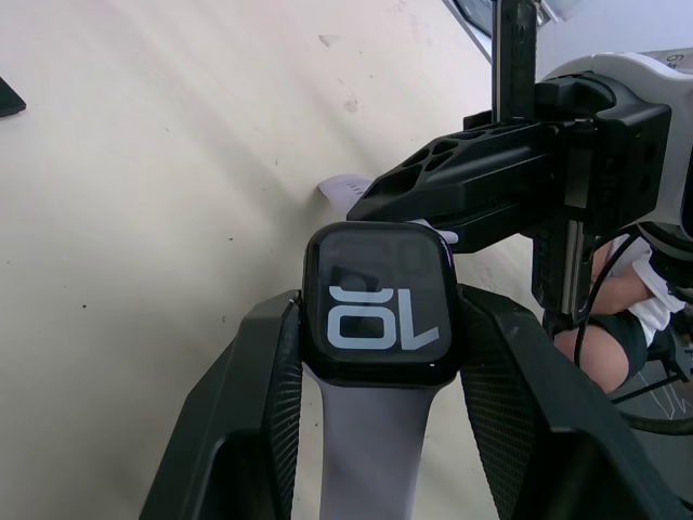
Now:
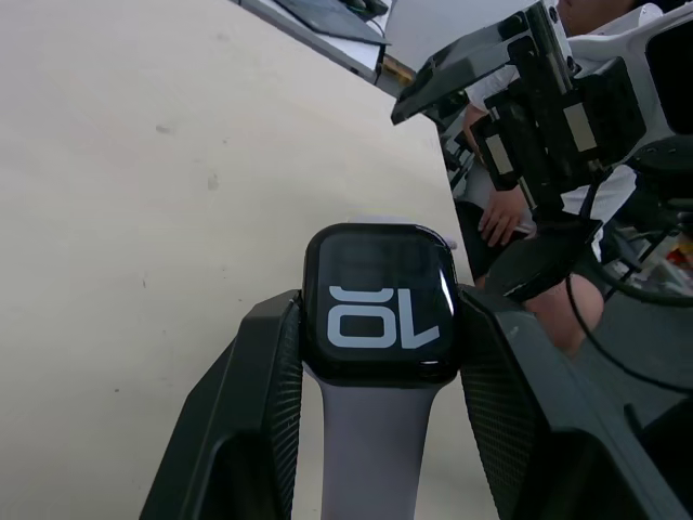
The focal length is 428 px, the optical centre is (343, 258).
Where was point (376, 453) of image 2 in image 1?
moved
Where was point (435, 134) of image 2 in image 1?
hidden
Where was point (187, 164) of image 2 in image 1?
[336, 80]
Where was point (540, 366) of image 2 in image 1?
on the gripper
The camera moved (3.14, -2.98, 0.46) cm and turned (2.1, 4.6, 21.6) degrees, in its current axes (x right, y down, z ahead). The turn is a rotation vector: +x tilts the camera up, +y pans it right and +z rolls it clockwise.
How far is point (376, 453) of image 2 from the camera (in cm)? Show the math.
Match in image 1: it moved, so can't triangulate
Estimated depth ≈ 9.2 cm
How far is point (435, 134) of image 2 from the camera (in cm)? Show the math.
Match in image 1: hidden, so can't triangulate
Estimated depth ≈ 56.4 cm
